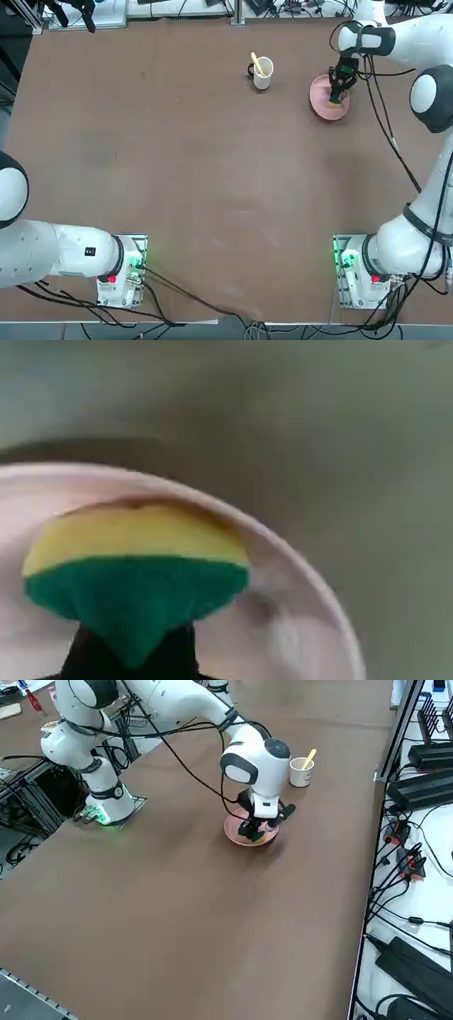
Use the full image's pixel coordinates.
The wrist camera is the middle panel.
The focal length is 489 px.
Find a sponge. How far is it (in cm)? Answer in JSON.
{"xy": [136, 580], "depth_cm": 13.2}
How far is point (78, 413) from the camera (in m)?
0.147
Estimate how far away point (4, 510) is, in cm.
15.1
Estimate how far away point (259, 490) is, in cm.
15.9
